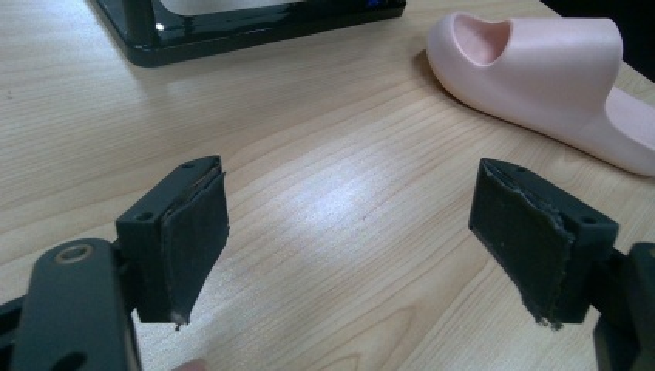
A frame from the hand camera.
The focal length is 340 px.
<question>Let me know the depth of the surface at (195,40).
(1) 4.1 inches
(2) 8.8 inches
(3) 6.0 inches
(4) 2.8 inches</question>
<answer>(2)</answer>
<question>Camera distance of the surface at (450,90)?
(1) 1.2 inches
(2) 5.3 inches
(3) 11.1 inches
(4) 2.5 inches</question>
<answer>(3)</answer>
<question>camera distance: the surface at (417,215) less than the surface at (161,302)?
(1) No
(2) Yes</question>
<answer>(1)</answer>
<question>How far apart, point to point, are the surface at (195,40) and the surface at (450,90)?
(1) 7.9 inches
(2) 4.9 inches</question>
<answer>(1)</answer>
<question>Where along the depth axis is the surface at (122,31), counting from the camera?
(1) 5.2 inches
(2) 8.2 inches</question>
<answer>(2)</answer>
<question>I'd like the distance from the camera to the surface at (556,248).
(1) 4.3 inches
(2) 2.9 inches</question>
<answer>(2)</answer>
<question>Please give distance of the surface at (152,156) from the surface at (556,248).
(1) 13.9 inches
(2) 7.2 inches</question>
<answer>(2)</answer>
